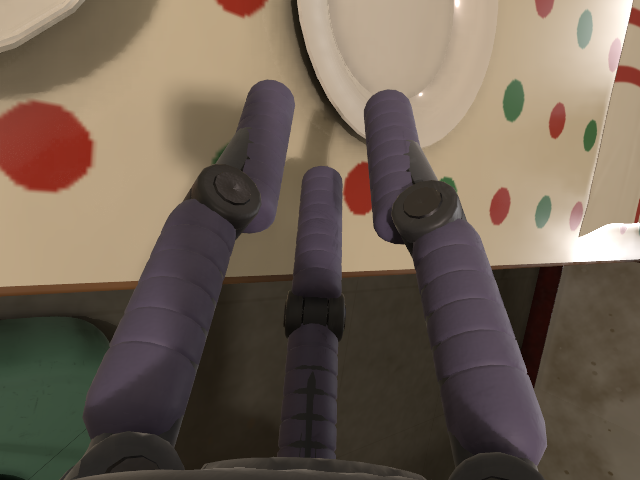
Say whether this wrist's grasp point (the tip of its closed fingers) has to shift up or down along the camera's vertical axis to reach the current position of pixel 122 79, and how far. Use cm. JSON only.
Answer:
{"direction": "up", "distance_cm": 3.4}

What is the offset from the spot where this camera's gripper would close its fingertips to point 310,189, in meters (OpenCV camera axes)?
(-0.005, 0.008, 0.011)

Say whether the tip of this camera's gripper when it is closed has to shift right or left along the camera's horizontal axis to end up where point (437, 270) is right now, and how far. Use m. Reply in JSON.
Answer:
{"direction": "right", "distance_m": 0.020}

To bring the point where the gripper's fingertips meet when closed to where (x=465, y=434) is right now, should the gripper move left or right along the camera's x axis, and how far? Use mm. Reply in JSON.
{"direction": "right", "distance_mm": 19}

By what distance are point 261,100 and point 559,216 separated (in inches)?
15.45

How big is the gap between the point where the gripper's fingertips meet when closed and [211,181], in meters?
0.050

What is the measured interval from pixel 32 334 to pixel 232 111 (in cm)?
74.7

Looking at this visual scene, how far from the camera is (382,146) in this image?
10.7 cm

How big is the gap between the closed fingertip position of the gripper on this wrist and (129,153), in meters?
0.084

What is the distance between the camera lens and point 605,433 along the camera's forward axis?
77.96 inches

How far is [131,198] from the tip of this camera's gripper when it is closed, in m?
0.087

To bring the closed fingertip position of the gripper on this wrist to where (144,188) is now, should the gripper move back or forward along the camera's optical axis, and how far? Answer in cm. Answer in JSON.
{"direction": "forward", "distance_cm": 4.4}

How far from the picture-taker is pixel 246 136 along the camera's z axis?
0.104 meters

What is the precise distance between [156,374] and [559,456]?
2601 mm

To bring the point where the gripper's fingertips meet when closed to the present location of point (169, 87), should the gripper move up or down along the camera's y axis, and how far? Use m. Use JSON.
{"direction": "up", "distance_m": 0.035}

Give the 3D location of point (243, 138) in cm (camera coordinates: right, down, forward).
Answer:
(-1.8, -2.4, 10.3)

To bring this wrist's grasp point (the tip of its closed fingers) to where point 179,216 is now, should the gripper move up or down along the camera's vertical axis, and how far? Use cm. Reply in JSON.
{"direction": "down", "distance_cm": 2.0}

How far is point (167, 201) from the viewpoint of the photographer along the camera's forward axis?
0.587 feet

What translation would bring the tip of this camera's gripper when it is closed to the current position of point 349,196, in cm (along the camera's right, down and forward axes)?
(1.5, 0.0, 11.4)

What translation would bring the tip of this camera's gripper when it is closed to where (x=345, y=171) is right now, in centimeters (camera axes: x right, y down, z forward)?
(1.2, -1.3, 10.9)
